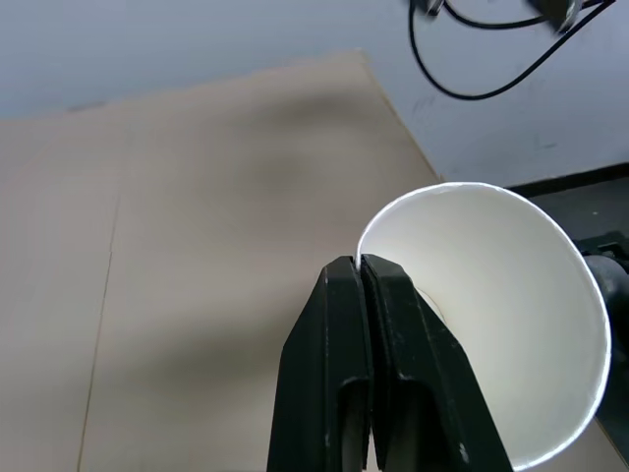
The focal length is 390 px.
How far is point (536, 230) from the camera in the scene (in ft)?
0.336

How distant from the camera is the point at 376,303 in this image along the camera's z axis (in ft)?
0.235

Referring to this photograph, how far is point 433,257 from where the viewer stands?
0.429ft

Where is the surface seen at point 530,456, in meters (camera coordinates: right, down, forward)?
(0.045, 0.046, 0.081)

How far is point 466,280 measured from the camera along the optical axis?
13.3cm

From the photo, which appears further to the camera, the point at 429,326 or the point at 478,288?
the point at 478,288

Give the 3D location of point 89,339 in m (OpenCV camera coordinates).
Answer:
(-0.224, 0.100, 0.376)

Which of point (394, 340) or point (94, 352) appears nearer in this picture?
point (394, 340)

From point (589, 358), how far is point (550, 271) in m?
0.024

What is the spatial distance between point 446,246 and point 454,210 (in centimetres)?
1.6

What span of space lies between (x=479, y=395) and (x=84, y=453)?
0.365 meters

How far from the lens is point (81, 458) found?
1.015 ft

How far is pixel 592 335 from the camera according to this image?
0.090m

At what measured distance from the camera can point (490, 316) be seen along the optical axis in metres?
0.130

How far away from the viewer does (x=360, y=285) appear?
7.6 cm

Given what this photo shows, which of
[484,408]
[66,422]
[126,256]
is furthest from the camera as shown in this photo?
[126,256]

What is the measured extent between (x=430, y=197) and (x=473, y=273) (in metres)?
0.036

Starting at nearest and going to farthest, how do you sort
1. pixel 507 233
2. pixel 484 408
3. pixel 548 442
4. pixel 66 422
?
1. pixel 484 408
2. pixel 548 442
3. pixel 507 233
4. pixel 66 422

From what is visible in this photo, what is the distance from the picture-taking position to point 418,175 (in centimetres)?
46.8

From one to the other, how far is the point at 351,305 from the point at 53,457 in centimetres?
36.8

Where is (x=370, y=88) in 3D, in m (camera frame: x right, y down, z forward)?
(0.079, -0.228, 0.588)
